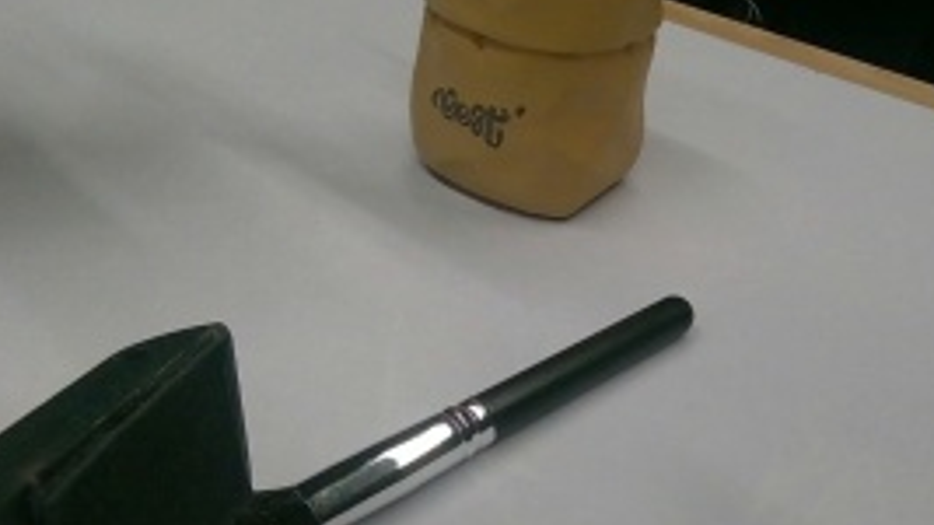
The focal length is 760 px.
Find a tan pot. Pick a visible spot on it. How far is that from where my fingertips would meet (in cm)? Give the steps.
Where the fingertips would meet: pixel (612, 376), depth ~ 11.2 cm
Tan pot: pixel (540, 29), depth ~ 22.1 cm
Forward = object depth - fingertip depth = 22.1 - 11.2 = 10.9 cm
Right of the fingertips ~ -1.2 cm
Down from the fingertips ~ -9.4 cm
Total distance = sqrt(forward**2 + right**2 + down**2) = sqrt(10.9**2 + (-1.2)**2 + (-9.4)**2) = 14.4 cm
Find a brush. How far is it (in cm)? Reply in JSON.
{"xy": [292, 516], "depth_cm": 15.0}
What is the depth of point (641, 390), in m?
0.202
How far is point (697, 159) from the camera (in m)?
0.308
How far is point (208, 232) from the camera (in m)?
0.244
